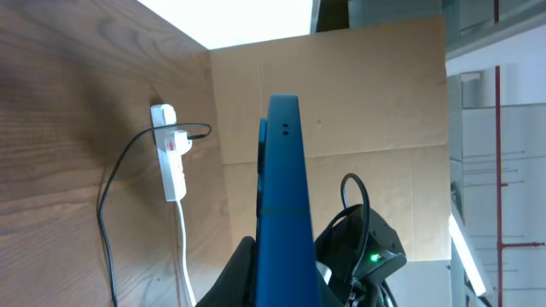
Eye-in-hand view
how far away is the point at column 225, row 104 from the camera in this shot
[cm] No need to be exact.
97 centimeters
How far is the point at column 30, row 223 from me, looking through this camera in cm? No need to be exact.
30 centimeters
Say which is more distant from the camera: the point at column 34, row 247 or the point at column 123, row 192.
the point at column 123, row 192
